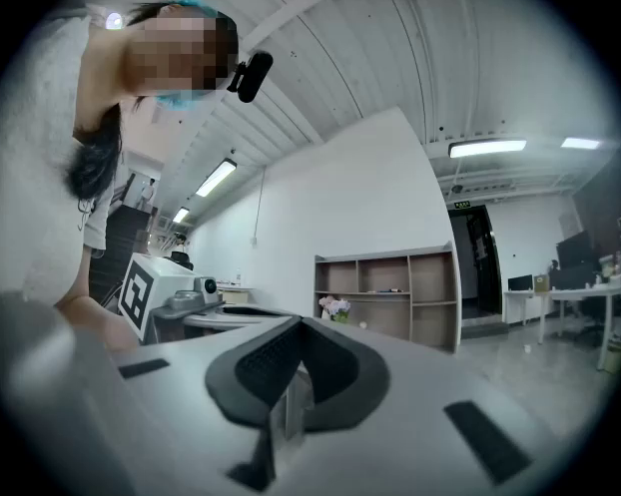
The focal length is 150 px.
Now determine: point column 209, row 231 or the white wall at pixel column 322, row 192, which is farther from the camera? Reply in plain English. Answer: Point column 209, row 231, by depth.
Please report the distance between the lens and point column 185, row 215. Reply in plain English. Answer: Somewhere near 10 feet.
